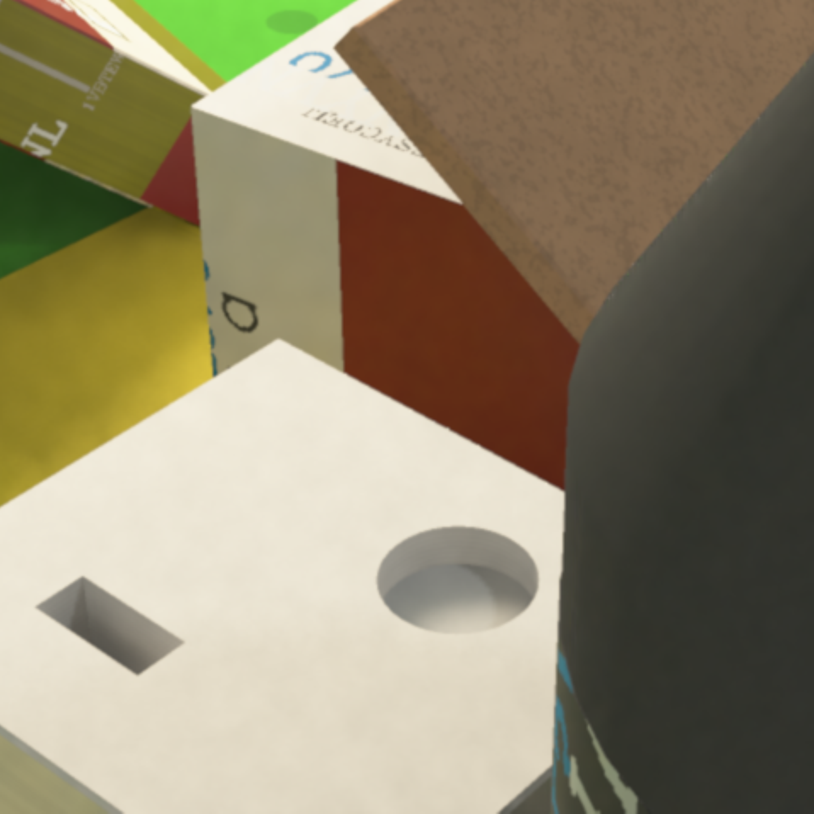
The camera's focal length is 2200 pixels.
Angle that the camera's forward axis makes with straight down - 53°
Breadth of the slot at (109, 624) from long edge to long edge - 0.6 cm
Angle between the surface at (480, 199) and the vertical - 0°
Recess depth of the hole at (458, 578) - 0.5 cm
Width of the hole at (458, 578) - 1.5 cm
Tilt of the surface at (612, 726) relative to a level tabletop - 90°
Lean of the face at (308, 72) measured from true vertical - 90°
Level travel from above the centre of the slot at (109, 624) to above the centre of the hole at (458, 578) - 3.2 cm
